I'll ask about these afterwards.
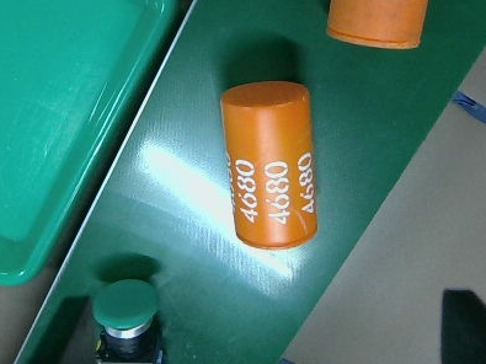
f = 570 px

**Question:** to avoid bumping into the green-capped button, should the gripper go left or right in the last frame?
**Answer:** right

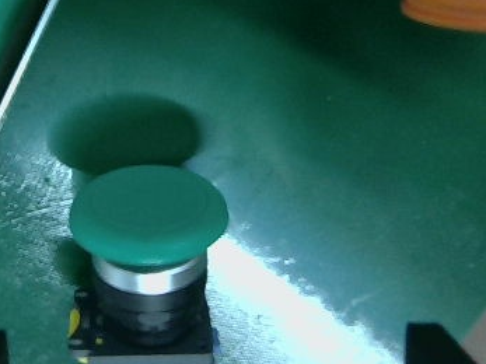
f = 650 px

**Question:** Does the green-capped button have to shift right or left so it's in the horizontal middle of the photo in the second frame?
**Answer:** right

